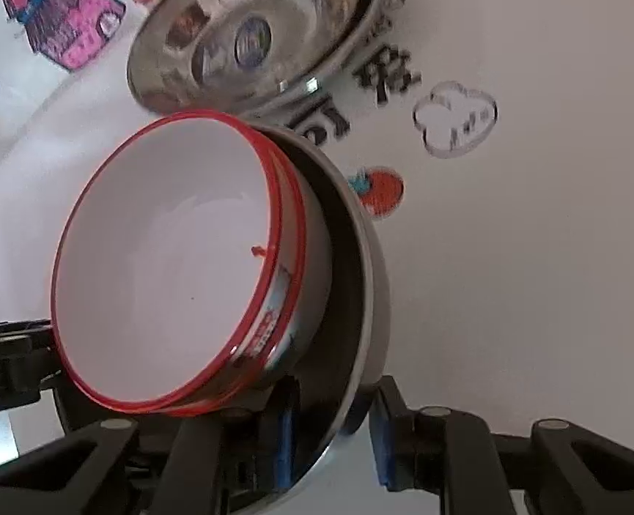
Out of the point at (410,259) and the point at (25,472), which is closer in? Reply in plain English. Looks like the point at (25,472).
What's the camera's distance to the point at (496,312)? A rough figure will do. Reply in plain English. The depth is 216 mm.
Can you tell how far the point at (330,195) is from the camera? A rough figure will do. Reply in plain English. It's about 136 mm away.
